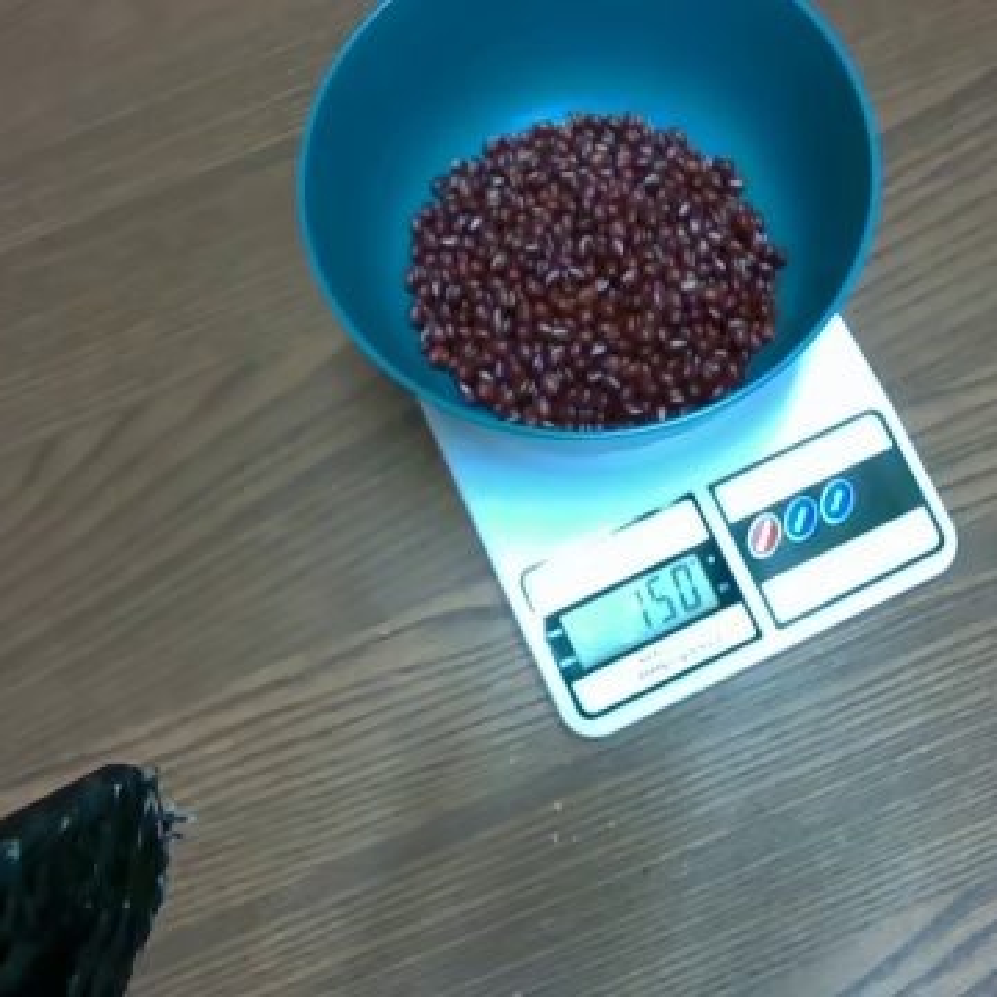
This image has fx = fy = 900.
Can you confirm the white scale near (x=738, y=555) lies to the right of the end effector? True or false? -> True.
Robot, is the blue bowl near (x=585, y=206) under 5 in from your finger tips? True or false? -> False.
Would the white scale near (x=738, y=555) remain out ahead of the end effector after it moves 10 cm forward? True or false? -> True.
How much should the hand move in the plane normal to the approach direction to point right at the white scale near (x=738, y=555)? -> Right: 1.9 in, down: 3.3 in.
